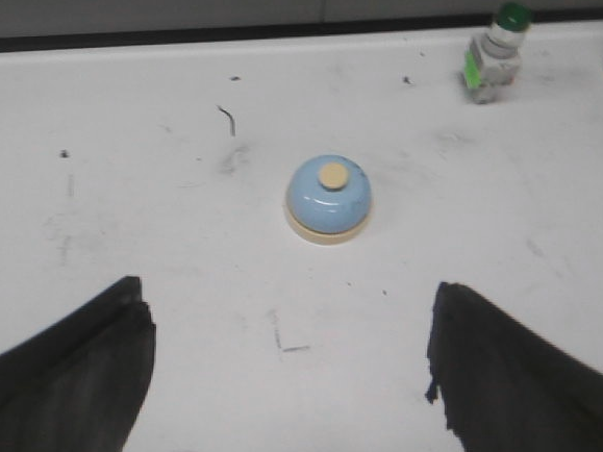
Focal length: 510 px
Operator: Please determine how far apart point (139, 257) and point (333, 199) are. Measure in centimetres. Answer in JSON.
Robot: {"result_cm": 13.8}
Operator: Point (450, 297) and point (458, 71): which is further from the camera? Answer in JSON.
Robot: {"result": "point (458, 71)"}
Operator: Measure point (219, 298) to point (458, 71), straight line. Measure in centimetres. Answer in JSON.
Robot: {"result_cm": 28.1}
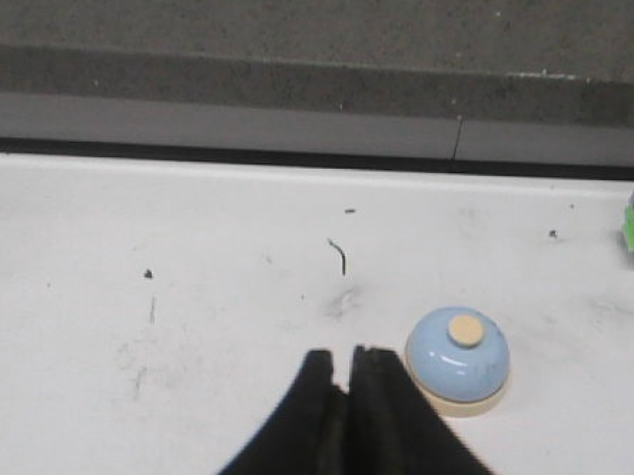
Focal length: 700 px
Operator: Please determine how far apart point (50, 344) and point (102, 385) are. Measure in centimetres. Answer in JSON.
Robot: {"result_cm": 4.5}
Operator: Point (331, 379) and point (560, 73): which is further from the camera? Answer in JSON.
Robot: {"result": "point (560, 73)"}
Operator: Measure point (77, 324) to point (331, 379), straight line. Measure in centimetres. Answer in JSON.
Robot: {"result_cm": 35.6}
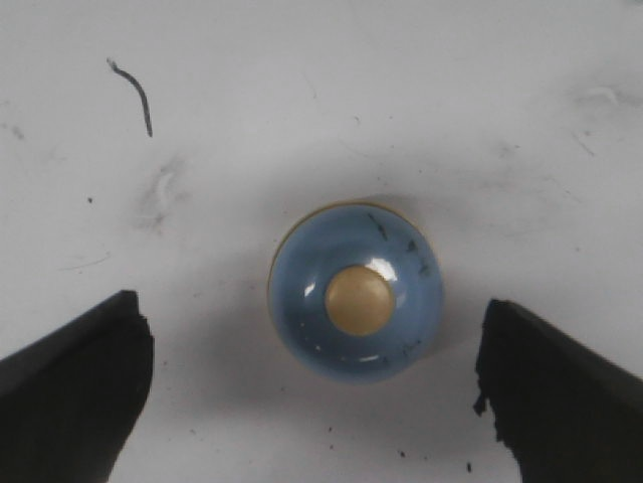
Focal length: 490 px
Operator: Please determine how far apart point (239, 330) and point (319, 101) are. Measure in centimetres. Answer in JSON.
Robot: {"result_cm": 9.3}
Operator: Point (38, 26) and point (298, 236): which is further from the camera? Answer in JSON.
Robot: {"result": "point (38, 26)"}
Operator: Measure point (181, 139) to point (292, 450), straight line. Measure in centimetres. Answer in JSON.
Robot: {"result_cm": 12.5}
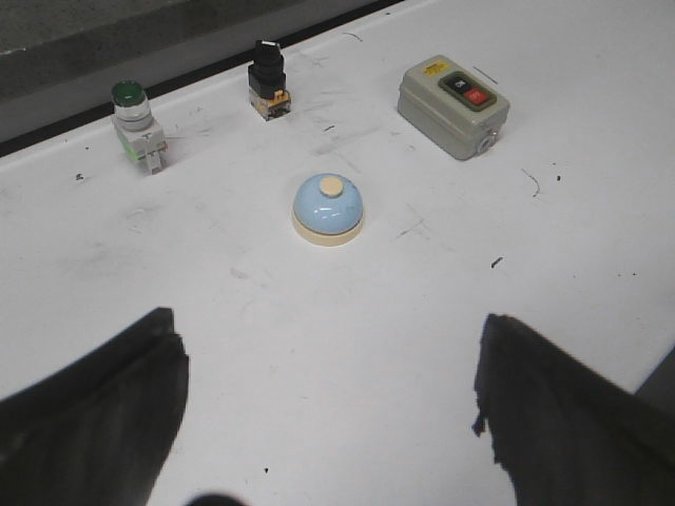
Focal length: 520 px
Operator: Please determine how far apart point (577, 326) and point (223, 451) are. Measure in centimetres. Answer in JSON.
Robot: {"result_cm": 28.1}
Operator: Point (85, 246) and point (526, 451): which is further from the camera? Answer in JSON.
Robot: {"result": "point (85, 246)"}
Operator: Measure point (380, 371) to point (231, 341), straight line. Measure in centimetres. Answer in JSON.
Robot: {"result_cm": 11.0}
